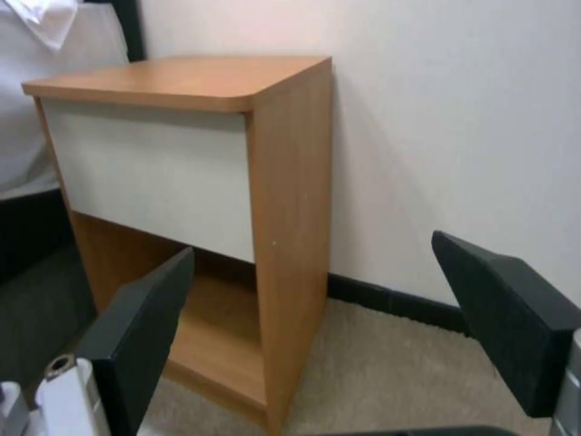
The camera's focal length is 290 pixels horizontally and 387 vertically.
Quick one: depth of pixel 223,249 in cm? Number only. 39.5
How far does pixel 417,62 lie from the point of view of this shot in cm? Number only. 50.6
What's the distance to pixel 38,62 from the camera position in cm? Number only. 48.7
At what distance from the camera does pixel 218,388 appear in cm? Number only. 51.3
